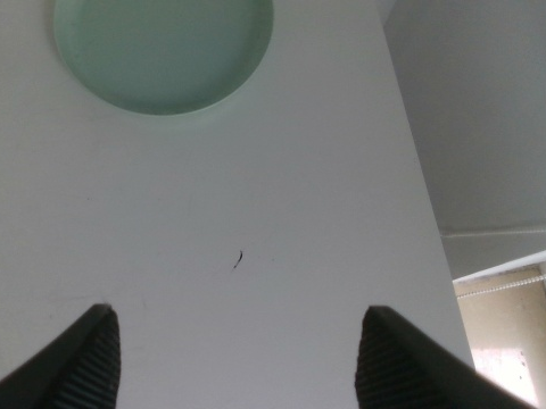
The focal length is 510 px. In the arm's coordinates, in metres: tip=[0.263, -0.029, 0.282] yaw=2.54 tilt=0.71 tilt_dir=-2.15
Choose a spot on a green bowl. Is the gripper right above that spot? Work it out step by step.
Green bowl: at (162, 47)
Spot straight below the gripper: (230, 382)
Error right in the picture ~ -0.056 m
Error up in the picture ~ 0.282 m
Picture right, in the arm's axes = (cos(yaw), sin(yaw)) = (cos(2.54), sin(2.54)) = (-0.824, 0.566)
Picture up, in the arm's axes = (-sin(yaw), cos(yaw)) = (-0.566, -0.824)
Move = error right * picture right + error up * picture up = -0.056 * (-0.824, 0.566) + 0.282 * (-0.566, -0.824) = (-0.113, -0.264) m
Target = tip + move = (0.263, -0.029) + (-0.113, -0.264) = (0.150, -0.293) m
Length of the move = sqrt((-0.113)**2 + (-0.264)**2) = 0.287 m
Lined up (within 0.02 m)? 0.287 >= 0.02, so no
